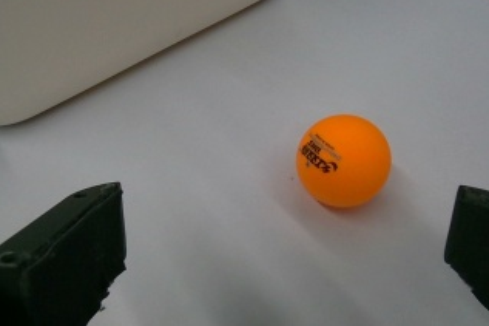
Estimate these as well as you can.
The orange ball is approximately 3.8 centimeters in width.
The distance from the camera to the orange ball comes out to 13.0 centimeters.
